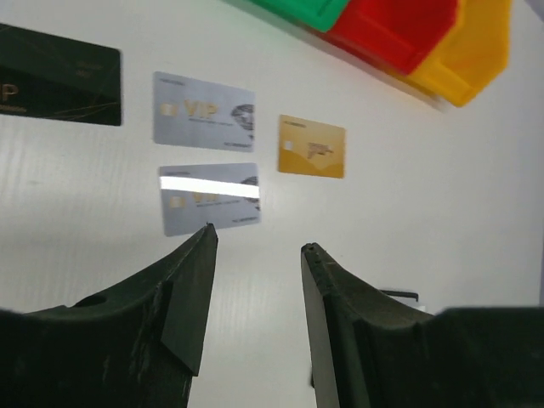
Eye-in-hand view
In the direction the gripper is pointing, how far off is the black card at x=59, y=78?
0.117 metres.
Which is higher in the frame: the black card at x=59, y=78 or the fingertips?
The black card at x=59, y=78.
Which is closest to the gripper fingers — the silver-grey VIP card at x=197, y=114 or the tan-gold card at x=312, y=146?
The silver-grey VIP card.
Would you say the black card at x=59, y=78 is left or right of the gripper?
Left.
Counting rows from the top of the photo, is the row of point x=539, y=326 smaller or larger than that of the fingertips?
Larger.
